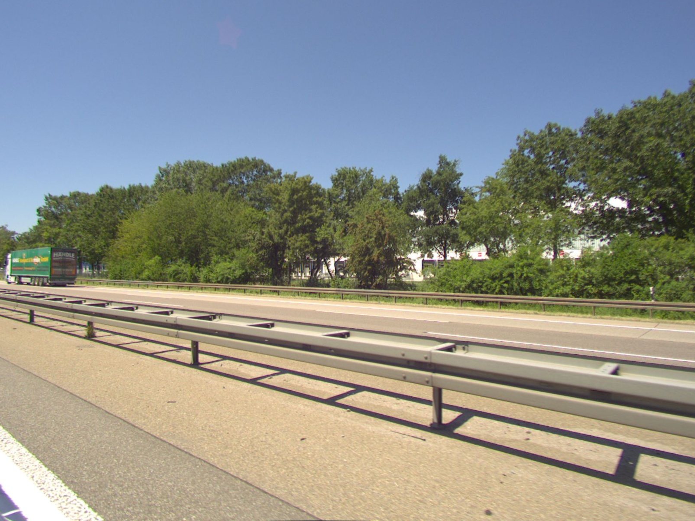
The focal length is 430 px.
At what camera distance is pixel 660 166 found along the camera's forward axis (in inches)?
1106

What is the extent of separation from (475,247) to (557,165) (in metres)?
11.3

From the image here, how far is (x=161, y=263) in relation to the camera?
55448 mm

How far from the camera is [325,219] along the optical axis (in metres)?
35.1

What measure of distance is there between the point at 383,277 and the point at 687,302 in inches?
619

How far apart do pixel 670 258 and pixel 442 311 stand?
1024 centimetres

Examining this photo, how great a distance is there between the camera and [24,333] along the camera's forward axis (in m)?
9.76

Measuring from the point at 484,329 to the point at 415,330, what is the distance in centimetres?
245

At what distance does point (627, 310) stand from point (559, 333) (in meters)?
10.1

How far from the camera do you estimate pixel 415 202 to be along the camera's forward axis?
4241cm

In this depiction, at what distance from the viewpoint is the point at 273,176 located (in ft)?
191

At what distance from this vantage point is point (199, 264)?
46458 millimetres

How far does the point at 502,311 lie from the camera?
21495mm

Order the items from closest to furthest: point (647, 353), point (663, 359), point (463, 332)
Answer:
point (663, 359) → point (647, 353) → point (463, 332)

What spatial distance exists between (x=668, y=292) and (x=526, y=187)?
902 inches

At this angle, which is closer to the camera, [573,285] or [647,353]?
[647,353]

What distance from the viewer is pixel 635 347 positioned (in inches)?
386

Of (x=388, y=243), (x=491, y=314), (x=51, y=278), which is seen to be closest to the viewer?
(x=491, y=314)

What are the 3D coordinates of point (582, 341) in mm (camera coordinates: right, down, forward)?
(5538, 1862, 10668)

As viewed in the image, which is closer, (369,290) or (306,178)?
(369,290)

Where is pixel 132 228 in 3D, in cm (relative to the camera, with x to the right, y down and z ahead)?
(-3007, -436, 5881)

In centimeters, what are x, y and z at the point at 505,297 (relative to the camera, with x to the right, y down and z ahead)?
(881, 201, 2494)

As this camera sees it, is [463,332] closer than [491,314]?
Yes
